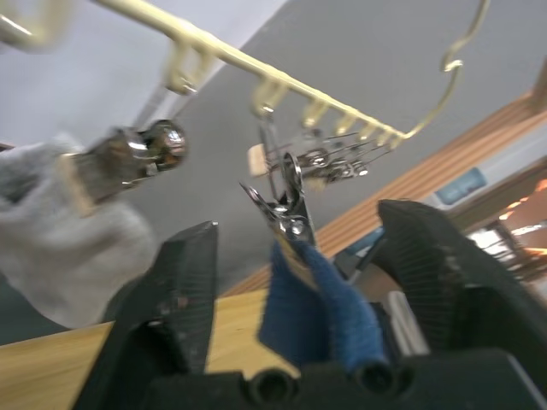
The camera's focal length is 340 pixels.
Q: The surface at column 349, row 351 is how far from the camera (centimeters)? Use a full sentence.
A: Looking through the camera, the surface at column 349, row 351 is about 8.0 centimeters away.
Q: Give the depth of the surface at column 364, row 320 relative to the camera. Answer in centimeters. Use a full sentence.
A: In this image, the depth of the surface at column 364, row 320 is roughly 8.7 centimeters.
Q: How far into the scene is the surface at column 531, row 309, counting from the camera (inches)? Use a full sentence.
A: From the lens, the surface at column 531, row 309 is about 2.5 inches away.
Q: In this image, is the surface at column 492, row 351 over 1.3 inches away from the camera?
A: yes
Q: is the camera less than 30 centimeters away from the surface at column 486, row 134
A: no
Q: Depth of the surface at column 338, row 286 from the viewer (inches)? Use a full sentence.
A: The surface at column 338, row 286 sits 3.8 inches from the camera.
